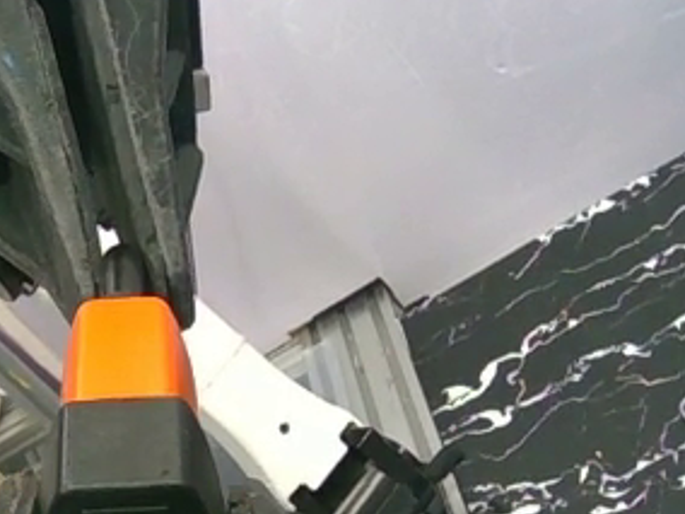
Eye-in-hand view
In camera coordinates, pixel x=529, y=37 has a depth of 847 millimetres.
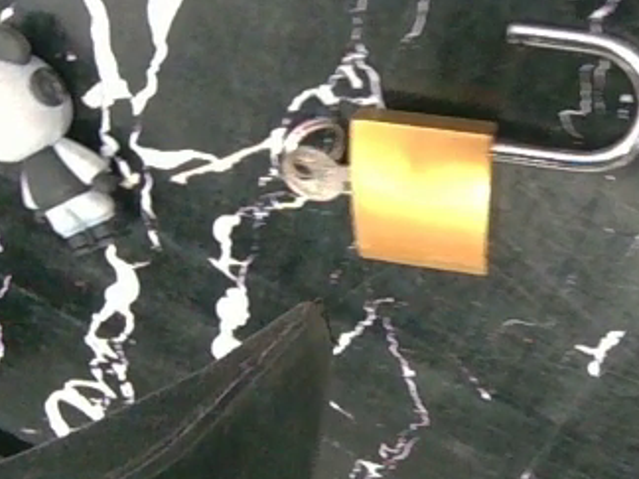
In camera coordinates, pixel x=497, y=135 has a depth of 187 millimetres.
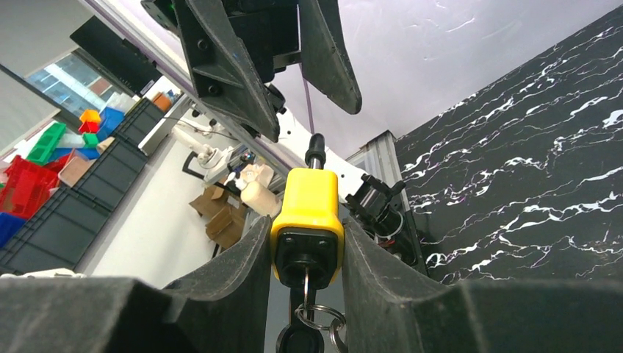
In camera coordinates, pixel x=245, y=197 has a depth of 967 millimetres.
